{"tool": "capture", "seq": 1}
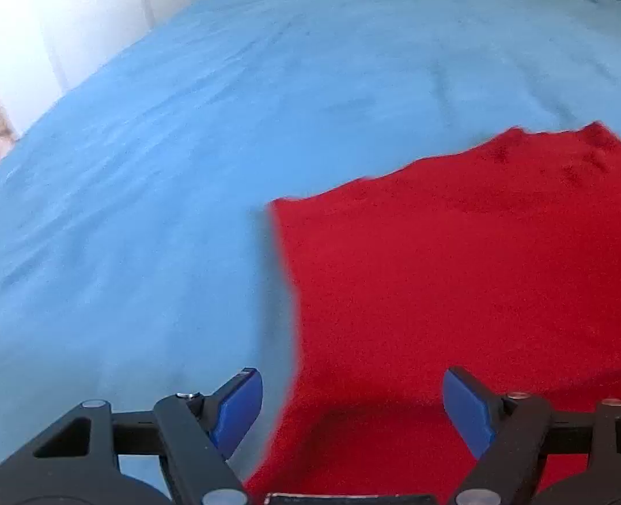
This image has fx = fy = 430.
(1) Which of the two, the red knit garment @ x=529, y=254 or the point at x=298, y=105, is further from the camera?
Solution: point at x=298, y=105
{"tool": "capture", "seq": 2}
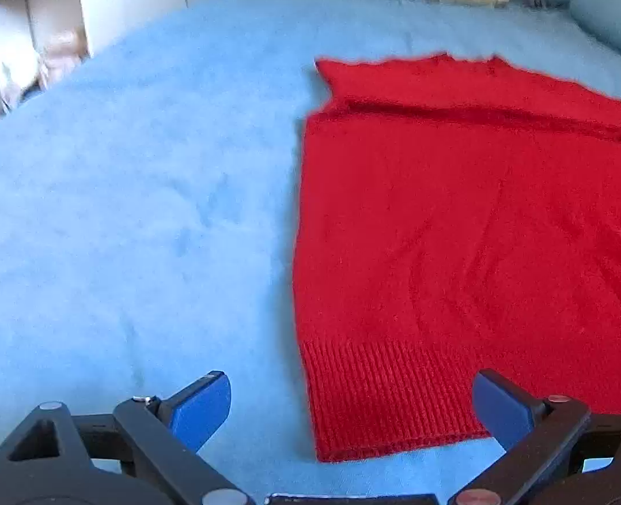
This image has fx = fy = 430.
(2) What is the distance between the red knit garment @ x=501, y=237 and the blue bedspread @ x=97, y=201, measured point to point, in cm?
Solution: 27.9
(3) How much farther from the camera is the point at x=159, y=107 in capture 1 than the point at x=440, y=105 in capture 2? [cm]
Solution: 6.2
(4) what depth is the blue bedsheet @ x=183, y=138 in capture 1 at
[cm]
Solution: 38.9
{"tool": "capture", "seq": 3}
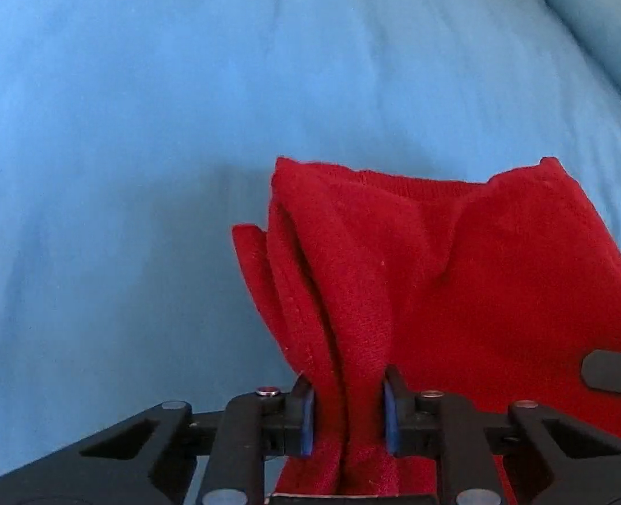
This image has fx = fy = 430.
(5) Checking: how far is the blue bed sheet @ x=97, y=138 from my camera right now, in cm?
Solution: 22.9
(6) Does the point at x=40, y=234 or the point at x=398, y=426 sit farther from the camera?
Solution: point at x=40, y=234
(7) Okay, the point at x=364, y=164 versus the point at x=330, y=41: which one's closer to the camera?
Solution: point at x=364, y=164
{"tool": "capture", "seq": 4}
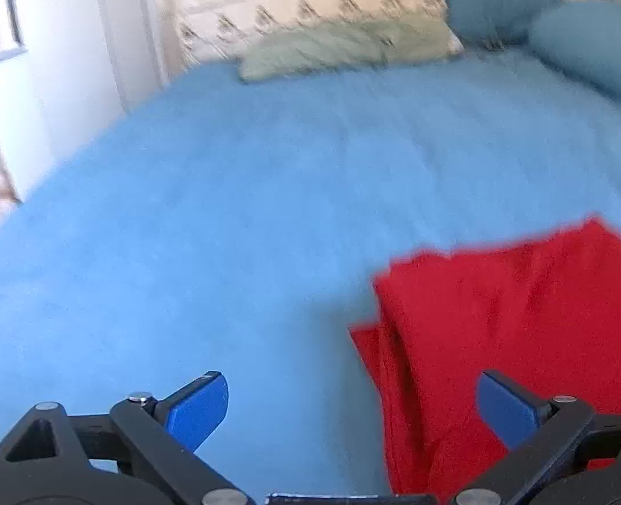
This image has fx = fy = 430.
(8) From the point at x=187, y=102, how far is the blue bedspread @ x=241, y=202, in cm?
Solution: 64.9
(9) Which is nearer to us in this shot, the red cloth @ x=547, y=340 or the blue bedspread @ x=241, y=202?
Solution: red cloth
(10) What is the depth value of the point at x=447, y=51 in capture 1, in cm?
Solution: 49.2
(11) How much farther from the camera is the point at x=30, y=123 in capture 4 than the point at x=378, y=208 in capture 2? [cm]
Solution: 54.1
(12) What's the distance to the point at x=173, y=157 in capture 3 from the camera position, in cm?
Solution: 24.0
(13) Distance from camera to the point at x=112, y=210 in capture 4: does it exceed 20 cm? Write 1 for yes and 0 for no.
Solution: 1
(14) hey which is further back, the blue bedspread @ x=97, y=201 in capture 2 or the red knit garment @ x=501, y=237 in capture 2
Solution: blue bedspread
